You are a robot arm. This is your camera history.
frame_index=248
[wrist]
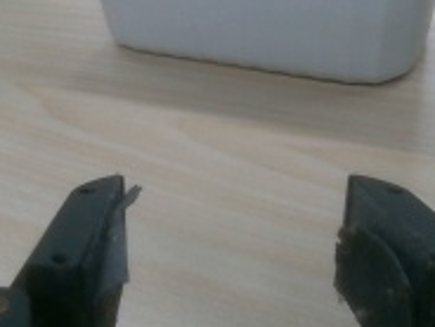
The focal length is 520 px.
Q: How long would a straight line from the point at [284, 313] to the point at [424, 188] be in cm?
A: 6.6cm
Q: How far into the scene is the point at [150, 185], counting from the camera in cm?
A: 17.9cm
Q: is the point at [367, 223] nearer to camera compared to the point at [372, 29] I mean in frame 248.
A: Yep
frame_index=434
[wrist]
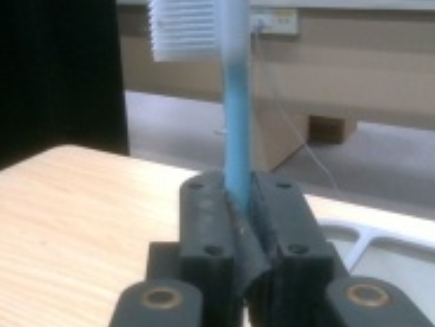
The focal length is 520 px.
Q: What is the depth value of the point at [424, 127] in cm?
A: 159.0cm
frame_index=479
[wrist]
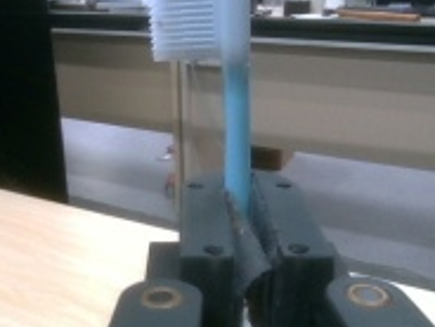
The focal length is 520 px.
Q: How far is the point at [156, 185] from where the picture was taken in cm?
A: 222.9cm
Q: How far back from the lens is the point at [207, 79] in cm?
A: 174.9cm
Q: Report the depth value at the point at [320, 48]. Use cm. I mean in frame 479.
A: 157.4cm
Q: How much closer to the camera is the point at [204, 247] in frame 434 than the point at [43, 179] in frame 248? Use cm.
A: 10.4cm
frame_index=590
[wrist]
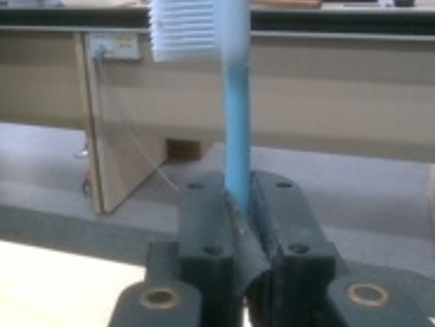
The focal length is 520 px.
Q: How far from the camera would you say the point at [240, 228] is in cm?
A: 9.5cm
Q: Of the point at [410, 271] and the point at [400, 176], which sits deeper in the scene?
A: The point at [400, 176]
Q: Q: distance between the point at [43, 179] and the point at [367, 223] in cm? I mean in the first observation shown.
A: 13.0cm
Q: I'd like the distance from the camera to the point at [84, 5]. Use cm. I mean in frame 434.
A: 141.7cm
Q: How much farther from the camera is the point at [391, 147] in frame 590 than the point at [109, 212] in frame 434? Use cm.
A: 100.7cm
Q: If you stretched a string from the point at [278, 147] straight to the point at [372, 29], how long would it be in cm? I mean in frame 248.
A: 5.7cm
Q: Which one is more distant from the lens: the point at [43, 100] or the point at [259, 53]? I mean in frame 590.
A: The point at [43, 100]
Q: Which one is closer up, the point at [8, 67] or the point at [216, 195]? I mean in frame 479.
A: The point at [216, 195]
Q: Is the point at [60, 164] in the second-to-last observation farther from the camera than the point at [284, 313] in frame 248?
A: Yep
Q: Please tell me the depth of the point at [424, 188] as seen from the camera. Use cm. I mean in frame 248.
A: 16.8cm
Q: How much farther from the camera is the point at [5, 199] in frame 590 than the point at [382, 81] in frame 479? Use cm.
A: 48.5cm
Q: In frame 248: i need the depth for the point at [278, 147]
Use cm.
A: 18.9cm
